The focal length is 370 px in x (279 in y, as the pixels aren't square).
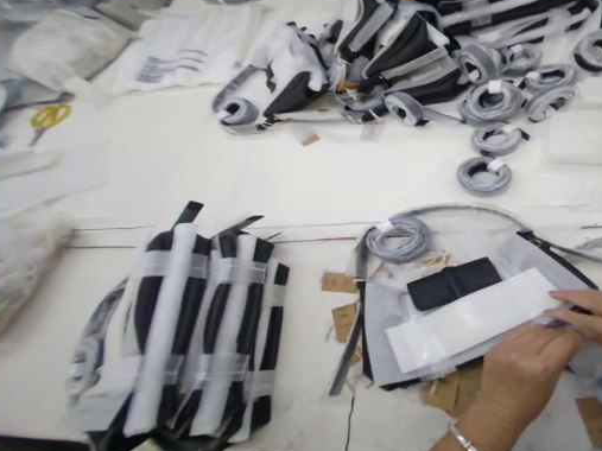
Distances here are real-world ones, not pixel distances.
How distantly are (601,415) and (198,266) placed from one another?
23.00 inches

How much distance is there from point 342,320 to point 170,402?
22.5 centimetres

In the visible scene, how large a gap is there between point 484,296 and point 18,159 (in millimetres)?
1229

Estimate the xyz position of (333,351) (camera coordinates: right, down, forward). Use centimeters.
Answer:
(5.6, 25.0, 59.3)

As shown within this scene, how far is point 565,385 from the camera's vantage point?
0.408 meters

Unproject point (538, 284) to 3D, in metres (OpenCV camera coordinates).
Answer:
(0.287, 0.102, 0.398)

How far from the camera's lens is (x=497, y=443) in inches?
12.20

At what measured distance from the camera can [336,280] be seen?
0.637m

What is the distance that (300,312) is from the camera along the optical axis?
25.61 inches

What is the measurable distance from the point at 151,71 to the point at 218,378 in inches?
41.61

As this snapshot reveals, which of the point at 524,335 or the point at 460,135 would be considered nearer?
the point at 524,335

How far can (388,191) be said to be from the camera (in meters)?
0.704

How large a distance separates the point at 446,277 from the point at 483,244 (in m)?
0.101

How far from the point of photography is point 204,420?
1.703ft

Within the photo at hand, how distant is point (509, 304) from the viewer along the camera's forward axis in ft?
1.332

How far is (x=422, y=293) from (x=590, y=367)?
237 millimetres

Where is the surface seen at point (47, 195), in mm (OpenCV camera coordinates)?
(-530, -98, 1083)

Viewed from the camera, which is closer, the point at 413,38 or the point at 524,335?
the point at 524,335

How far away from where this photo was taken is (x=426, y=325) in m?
0.461

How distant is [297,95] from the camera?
75.5 cm
